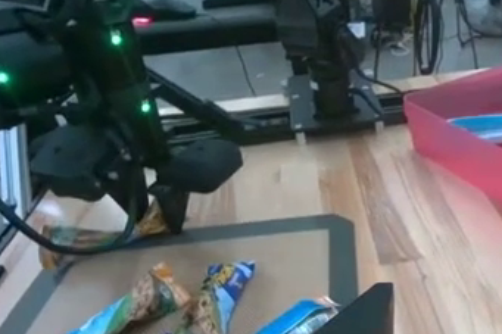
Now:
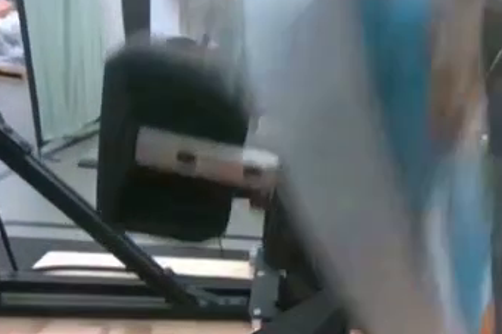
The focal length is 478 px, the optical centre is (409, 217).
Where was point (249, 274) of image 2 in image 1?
[285, 102]
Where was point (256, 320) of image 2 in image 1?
[300, 133]
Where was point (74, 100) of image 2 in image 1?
hidden
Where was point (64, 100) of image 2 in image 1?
hidden
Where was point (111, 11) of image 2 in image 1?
out of view
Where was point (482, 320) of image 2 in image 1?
moved
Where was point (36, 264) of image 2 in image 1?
hidden
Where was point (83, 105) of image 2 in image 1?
hidden
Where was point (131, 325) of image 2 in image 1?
hidden
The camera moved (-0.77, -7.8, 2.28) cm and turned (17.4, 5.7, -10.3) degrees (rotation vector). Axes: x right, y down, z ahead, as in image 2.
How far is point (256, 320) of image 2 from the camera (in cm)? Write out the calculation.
Match in image 1: (300, 133)
Lens distortion: small
With the camera's turn undone = (300, 133) rotated by (-17.4, -5.7, 10.3) degrees = (254, 256)
Disparity in y = 256 - 320 = -64 px
Pixels from centre = 256 - 217 = 39 px
Depth = (focal length · move down - pixels from centre · move ahead) / disparity = (478 · (-7.8) - 39 · 2.28) / (-64) = (-3728.4 - 88.92) / (-64) = -3817.32 / (-64) = 59.6 cm
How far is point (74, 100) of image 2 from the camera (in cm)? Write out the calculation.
Match in image 1: hidden, so can't triangulate
Depth ≈ 431.5 cm
